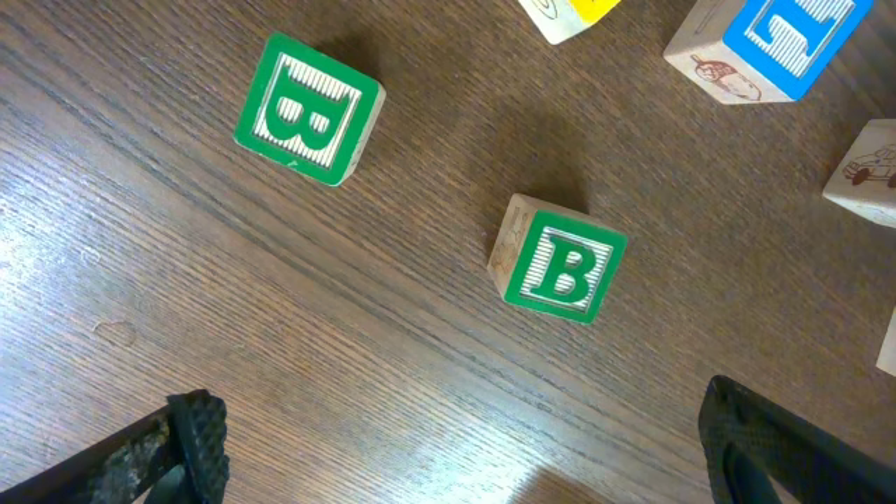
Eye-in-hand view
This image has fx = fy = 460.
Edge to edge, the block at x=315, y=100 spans 3.2 cm.
